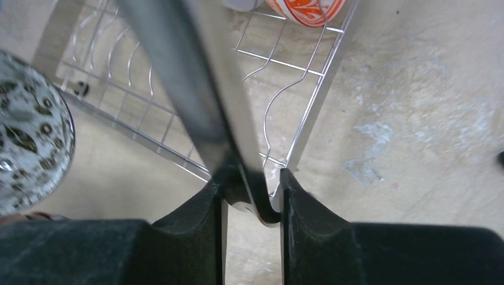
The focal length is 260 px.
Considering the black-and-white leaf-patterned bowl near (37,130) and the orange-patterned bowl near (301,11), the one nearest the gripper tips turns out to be the orange-patterned bowl.
